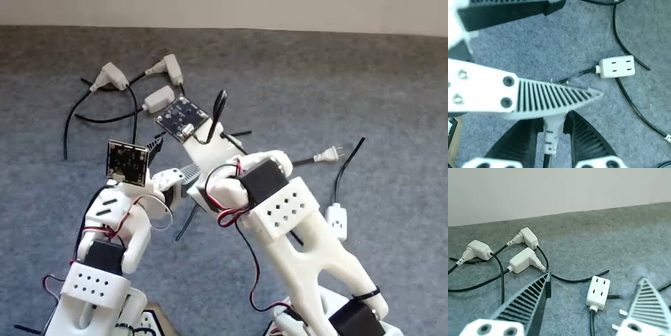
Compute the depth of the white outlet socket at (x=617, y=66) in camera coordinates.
253 mm.
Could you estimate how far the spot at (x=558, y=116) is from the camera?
112 mm.
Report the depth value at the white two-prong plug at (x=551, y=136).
110 mm.
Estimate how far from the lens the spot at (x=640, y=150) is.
259 mm.
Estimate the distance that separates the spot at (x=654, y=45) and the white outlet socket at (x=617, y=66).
77 mm.
